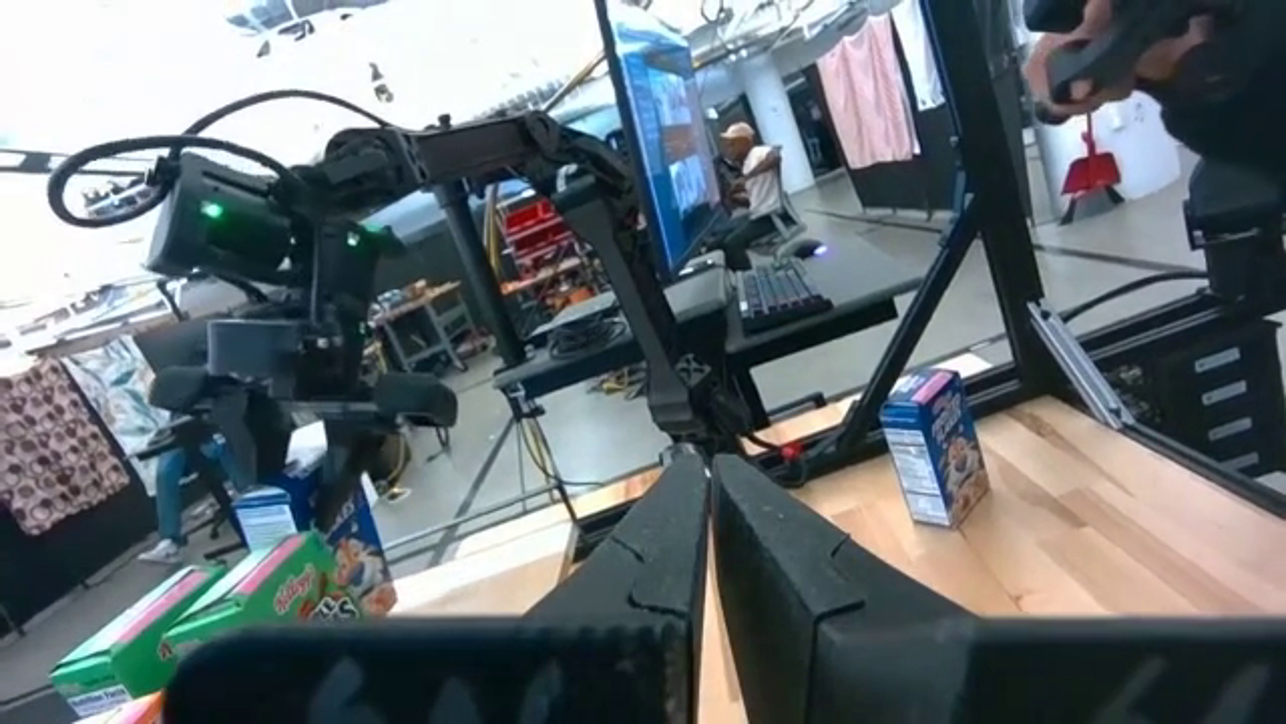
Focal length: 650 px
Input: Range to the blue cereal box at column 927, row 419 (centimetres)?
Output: Its depth is about 54.4 cm.
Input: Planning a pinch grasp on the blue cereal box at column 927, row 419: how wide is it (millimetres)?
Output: 80 mm wide.
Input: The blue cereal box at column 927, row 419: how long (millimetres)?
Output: About 138 mm.
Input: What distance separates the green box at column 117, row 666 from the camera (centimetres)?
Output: 29.8 cm.
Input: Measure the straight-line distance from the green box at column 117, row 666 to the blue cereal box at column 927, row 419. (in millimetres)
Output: Approximately 547 mm.
